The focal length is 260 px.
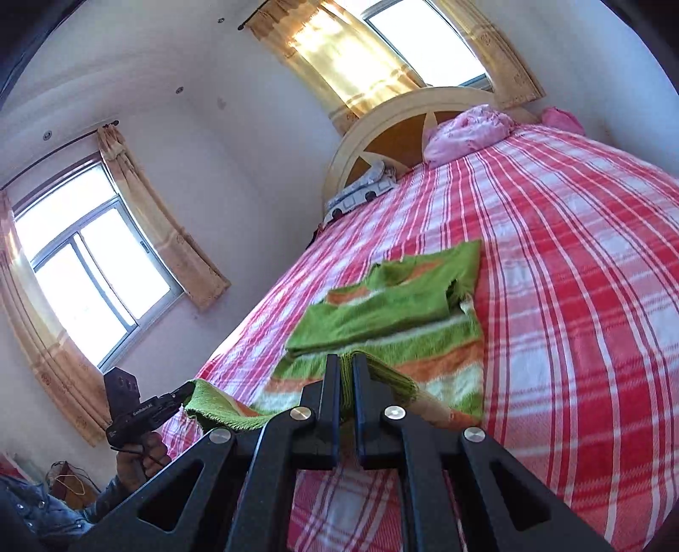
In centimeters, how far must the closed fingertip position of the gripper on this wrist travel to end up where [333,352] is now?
30.6

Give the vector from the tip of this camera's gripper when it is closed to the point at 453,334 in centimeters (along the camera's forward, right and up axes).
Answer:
(15.6, 13.1, -1.5)

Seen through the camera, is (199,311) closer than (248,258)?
Yes

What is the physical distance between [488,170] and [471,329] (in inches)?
28.26

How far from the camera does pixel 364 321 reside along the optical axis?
1.423 feet

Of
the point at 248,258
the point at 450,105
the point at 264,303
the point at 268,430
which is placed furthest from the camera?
the point at 248,258

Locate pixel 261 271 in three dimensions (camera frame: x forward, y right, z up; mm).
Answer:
(2110, -670, 166)

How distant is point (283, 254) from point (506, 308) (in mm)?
2238

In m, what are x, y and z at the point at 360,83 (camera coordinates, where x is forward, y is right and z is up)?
(1.433, 0.135, 1.491)

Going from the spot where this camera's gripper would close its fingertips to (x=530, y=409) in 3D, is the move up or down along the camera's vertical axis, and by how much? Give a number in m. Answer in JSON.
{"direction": "down", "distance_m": 0.063}

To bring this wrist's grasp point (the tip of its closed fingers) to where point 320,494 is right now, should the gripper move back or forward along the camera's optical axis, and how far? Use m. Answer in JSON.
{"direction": "forward", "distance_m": 0.088}

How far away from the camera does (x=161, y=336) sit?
1.436 metres

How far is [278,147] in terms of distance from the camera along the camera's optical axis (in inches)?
78.90

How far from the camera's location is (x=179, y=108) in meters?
1.794

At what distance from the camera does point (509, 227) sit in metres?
0.400

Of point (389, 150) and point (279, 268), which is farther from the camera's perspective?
point (279, 268)

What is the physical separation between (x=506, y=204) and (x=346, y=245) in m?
0.688

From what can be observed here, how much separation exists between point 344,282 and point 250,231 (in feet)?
5.667

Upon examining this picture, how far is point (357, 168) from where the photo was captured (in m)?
1.844

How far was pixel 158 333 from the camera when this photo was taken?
4.670ft

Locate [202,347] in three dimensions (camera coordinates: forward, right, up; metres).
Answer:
(1.629, -0.984, -0.397)

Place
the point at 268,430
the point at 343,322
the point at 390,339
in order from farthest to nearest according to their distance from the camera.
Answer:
the point at 343,322
the point at 390,339
the point at 268,430

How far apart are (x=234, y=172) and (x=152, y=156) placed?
33.63 inches

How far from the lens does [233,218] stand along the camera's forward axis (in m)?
2.044

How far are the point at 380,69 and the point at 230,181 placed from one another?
64.15 inches

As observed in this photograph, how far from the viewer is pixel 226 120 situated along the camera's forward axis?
196.9 centimetres

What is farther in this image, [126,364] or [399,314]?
[126,364]
